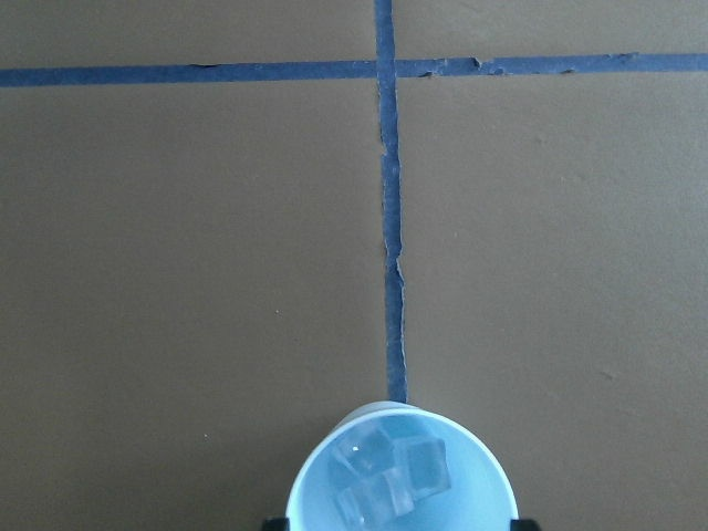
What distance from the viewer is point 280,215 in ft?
0.866

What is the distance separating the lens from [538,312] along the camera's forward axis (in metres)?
0.261

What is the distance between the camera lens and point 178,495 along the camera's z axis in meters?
0.249

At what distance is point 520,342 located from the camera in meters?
0.259

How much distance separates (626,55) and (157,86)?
0.252m

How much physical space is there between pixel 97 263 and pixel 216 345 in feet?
0.242

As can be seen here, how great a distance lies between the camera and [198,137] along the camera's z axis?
0.878 ft

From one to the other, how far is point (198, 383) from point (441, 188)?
15.8cm

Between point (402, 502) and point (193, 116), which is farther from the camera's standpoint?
point (193, 116)

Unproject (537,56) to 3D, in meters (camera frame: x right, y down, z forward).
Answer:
(0.098, -0.111, 0.275)

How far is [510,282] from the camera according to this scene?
0.861 ft

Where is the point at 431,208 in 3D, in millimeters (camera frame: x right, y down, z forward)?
(40, -29, 266)

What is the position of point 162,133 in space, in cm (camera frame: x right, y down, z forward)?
(-10.1, -6.8, 26.7)

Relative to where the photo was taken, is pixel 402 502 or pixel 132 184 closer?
pixel 402 502

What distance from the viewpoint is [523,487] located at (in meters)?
0.252

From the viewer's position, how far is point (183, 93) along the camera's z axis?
27.0cm

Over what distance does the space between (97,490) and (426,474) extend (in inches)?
6.28

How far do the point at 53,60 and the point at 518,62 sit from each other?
0.247 metres

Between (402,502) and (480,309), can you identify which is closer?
(402,502)

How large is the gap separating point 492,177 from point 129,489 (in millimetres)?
240

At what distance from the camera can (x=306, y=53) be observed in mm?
273
